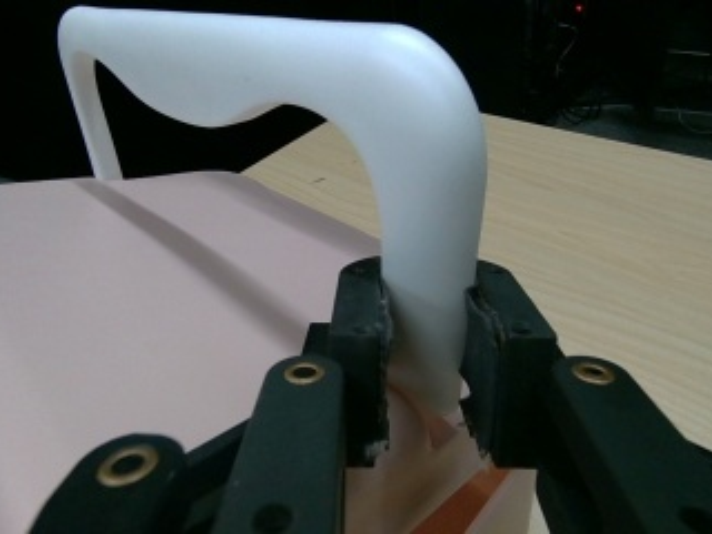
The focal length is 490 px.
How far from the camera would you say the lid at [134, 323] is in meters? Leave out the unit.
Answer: 0.138
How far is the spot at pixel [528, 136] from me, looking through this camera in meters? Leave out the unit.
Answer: 0.543
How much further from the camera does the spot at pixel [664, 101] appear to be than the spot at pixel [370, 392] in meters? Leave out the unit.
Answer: 1.658
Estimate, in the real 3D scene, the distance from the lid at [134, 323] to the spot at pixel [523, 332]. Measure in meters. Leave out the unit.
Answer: 0.109
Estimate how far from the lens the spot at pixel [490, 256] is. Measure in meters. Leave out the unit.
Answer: 0.408
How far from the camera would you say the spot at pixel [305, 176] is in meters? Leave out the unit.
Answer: 0.569
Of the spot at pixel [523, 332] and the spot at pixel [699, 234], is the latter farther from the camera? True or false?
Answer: True
